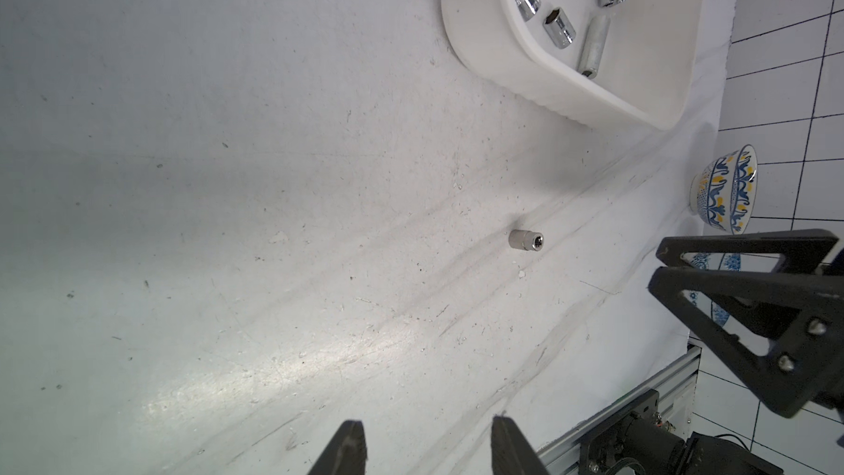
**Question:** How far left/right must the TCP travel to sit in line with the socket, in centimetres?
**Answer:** Right: 9.1 cm.

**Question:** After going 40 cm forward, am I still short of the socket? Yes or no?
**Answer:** No.

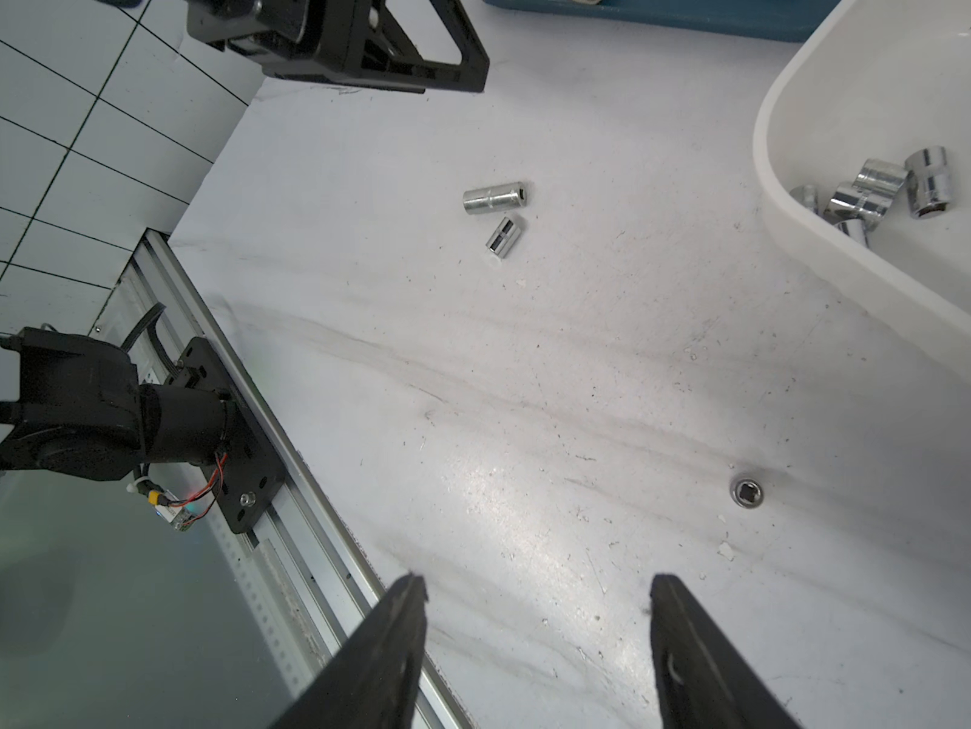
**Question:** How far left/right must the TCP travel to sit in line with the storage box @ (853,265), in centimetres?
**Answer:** Right: 13.3 cm.

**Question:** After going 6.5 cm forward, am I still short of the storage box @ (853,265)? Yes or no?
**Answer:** Yes.

